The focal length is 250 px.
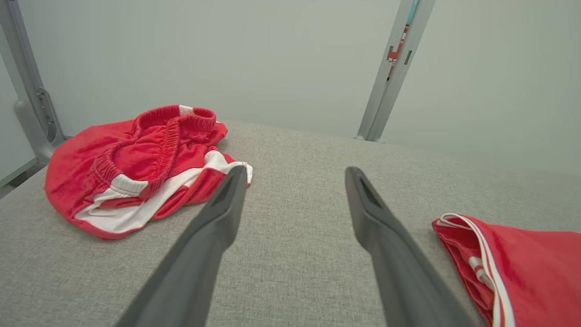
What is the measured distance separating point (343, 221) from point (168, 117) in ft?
0.812

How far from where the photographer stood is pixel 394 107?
2.349ft

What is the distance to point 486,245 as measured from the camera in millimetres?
208

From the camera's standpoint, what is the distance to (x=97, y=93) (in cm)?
72.4

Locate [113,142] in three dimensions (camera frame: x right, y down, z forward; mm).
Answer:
(-183, -22, 250)

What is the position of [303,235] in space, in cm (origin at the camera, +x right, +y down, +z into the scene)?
(1.2, 6.9, 23.8)

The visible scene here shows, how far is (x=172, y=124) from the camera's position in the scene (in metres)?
0.254

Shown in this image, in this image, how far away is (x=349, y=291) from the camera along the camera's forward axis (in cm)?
20.0

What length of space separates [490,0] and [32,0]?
114.7 cm

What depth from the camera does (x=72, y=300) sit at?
166mm

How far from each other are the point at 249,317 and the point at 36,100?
0.970 meters

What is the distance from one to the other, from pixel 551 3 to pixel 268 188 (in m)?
0.820

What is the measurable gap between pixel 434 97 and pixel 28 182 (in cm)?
85.3

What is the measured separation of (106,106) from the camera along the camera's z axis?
0.744 m

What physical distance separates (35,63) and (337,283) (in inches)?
39.23

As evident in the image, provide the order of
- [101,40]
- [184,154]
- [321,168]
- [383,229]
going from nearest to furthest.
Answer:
[383,229]
[184,154]
[321,168]
[101,40]

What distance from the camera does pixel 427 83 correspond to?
2.210ft

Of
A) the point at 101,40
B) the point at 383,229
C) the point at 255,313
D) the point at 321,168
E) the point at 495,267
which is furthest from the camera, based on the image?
the point at 101,40

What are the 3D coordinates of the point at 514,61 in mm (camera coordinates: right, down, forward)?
(593, -269, 630)

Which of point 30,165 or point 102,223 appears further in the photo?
point 30,165

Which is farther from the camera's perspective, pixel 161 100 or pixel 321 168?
pixel 161 100

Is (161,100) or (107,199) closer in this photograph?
(107,199)

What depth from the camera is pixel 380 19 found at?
1.946 feet
